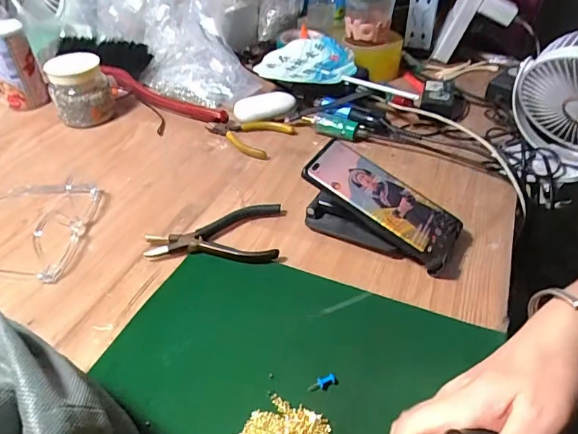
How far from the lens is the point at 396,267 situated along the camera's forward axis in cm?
43.9

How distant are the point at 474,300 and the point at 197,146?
398 millimetres

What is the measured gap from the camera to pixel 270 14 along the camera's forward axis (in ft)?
2.661

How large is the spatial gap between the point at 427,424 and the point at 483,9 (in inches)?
28.11

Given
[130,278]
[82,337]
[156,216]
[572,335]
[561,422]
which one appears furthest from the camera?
[156,216]

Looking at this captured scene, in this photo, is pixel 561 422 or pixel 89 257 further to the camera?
pixel 89 257

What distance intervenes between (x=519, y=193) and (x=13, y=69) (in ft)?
2.393

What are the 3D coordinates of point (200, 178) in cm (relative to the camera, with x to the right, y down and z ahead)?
(-11.0, -4.8, 54.6)

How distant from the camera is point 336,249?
17.60 inches

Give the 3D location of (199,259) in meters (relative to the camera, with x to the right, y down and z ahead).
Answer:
(-0.091, 0.043, 0.445)

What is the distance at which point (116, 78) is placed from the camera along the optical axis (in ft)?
2.357

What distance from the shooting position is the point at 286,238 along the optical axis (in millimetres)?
456

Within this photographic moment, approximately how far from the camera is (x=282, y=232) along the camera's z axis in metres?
0.464

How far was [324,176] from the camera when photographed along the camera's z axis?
1.408 ft

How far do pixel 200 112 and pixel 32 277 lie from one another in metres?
0.326

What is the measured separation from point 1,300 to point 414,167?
482mm

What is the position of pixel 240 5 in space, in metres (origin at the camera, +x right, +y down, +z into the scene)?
(-0.090, -0.390, 0.811)

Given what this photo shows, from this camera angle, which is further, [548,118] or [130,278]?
[548,118]

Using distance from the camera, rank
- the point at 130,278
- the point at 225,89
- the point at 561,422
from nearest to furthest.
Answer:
the point at 561,422
the point at 130,278
the point at 225,89

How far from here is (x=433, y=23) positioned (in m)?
0.808

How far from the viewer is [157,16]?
28.83 inches

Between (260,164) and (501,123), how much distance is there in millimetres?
363

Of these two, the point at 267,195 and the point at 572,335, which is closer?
the point at 572,335
